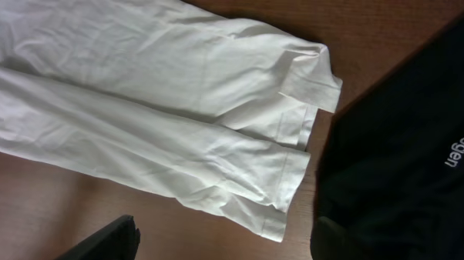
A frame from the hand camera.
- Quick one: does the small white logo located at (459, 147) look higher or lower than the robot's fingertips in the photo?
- higher
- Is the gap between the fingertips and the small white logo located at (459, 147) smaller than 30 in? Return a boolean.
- true
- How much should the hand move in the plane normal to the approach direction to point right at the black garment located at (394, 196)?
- right by 7.3 in, then down by 4.0 in
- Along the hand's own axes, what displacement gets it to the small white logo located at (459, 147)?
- right by 9.4 in, then down by 1.7 in, then forward by 6.1 in
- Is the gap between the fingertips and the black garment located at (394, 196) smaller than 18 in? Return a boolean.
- true
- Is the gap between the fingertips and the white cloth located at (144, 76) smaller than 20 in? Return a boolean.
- true
